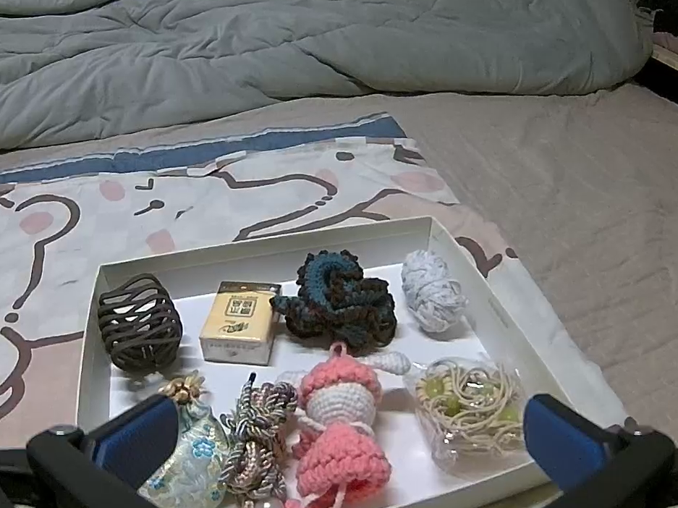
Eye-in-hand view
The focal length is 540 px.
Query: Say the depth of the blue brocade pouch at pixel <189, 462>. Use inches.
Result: ~12.1 in
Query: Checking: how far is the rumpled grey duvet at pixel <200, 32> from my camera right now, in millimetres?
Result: ~827 mm
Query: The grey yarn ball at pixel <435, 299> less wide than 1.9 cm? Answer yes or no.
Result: No
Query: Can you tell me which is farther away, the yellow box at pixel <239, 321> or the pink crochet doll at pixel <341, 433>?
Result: The yellow box
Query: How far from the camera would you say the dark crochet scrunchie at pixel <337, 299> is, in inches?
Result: ~15.9 in
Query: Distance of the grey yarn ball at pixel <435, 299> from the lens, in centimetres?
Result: ~42.6 cm
